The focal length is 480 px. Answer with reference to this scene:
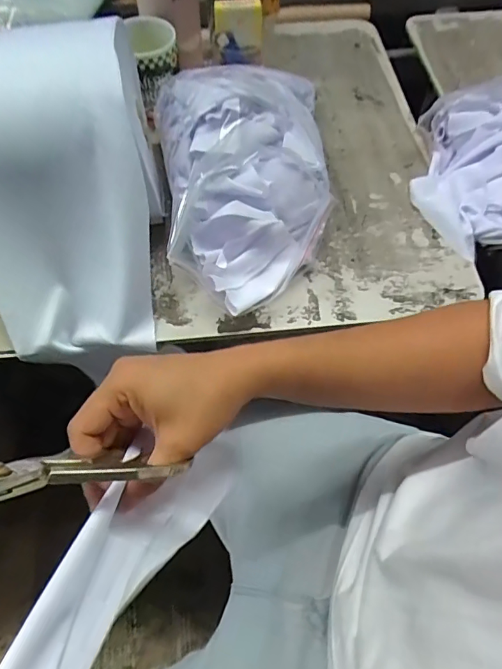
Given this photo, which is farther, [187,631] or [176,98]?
[187,631]

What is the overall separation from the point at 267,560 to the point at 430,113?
55.2 centimetres

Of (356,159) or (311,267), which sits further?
(356,159)

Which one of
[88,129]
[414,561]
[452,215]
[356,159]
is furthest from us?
[356,159]

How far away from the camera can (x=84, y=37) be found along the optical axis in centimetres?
40.1

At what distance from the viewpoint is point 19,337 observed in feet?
1.54

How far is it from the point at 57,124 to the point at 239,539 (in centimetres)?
46.7

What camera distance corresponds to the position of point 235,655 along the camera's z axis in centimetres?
47.8

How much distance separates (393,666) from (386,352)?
9.02 inches

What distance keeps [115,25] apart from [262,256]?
0.25m

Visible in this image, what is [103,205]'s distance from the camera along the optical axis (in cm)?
45.5

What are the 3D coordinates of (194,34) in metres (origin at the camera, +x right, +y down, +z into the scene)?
(-0.079, -0.417, 0.662)

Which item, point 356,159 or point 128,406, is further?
point 356,159

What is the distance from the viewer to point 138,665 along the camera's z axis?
0.98m

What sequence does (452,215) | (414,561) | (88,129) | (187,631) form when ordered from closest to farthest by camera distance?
1. (414,561)
2. (88,129)
3. (452,215)
4. (187,631)

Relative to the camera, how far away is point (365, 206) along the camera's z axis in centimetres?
56.5

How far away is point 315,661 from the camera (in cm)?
45.4

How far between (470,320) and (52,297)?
39.0 cm

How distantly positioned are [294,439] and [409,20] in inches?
27.80

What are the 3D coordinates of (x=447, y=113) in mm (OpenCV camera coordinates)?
(245, -276, 595)

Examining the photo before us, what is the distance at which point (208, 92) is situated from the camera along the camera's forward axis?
1.554 feet

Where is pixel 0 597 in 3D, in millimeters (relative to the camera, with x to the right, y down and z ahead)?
(-557, 584, 1059)

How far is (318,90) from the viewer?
0.67 meters
